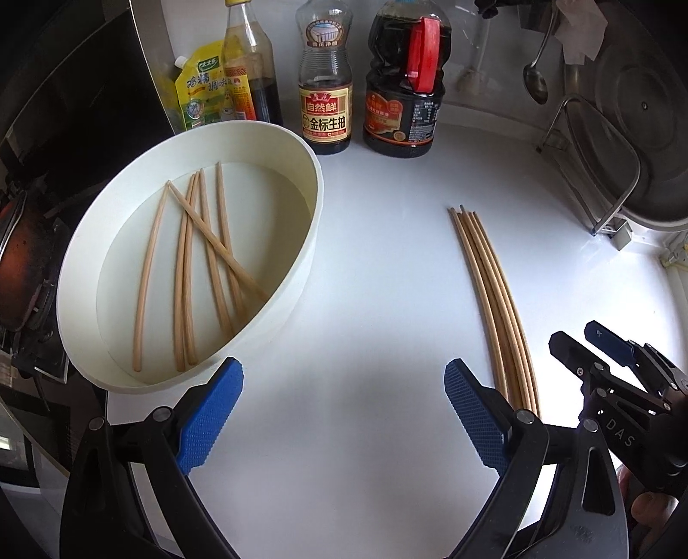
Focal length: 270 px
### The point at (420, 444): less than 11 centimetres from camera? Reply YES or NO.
NO.

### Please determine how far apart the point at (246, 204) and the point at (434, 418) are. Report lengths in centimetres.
Close to 26.2 centimetres.

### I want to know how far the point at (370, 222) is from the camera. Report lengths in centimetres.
The depth is 26.7 centimetres.

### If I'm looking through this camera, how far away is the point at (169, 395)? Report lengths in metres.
It's roughly 0.183 metres from the lens.

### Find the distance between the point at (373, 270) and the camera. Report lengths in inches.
Depth: 9.5 inches.

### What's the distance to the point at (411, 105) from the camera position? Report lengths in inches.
The point at (411, 105) sits about 9.6 inches away.

